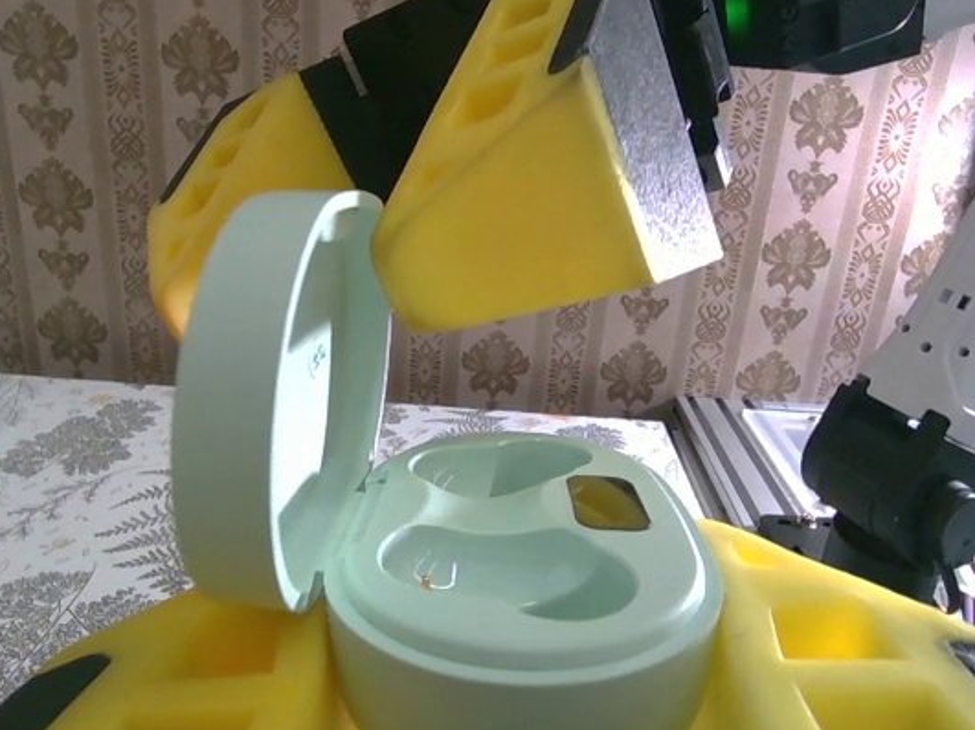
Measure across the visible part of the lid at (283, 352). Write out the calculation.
Real size ≈ 4.0 cm
Edge pixels: (256, 604), (302, 190)
Size in pixels = √((302 − 256)² + (604 − 190)²) = 417 px
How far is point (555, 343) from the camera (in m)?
0.71
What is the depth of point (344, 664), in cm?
6.2
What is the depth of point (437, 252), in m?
0.09
